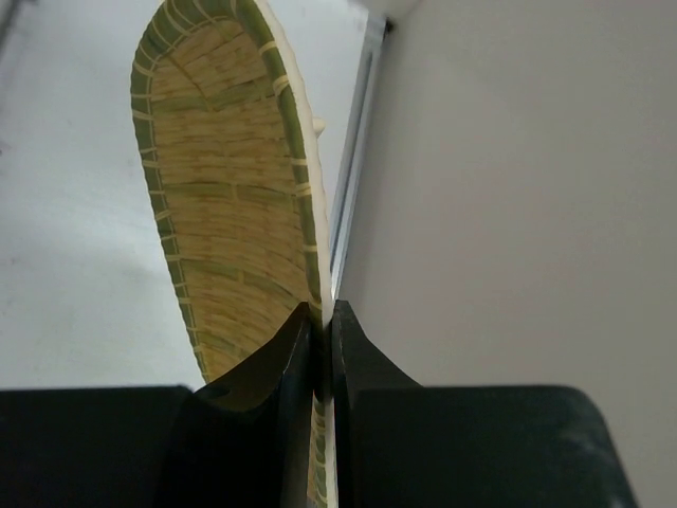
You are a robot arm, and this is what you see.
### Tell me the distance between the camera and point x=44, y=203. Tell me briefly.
Roughly 36.8 centimetres.

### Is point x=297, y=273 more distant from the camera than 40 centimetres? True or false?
False.

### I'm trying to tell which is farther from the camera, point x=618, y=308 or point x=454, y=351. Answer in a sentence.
Point x=454, y=351 lies farther out.

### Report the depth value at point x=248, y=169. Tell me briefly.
Approximately 17.2 centimetres.

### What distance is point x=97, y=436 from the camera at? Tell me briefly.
Somewhere near 3.1 centimetres.

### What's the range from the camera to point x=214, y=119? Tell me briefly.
About 17.6 centimetres from the camera.

